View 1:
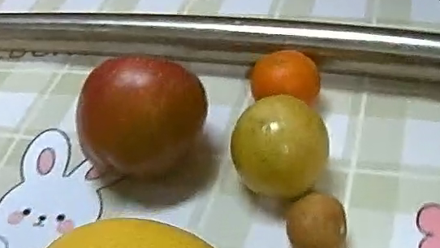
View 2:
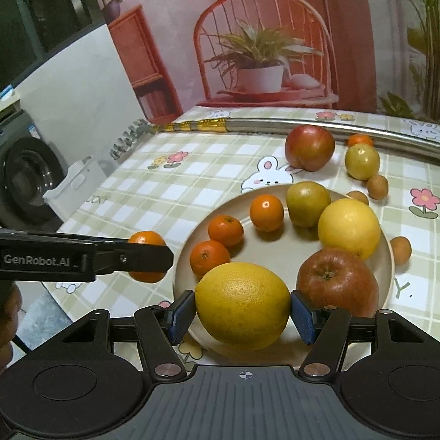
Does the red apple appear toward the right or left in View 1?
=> left
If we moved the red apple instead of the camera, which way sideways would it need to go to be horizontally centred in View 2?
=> left
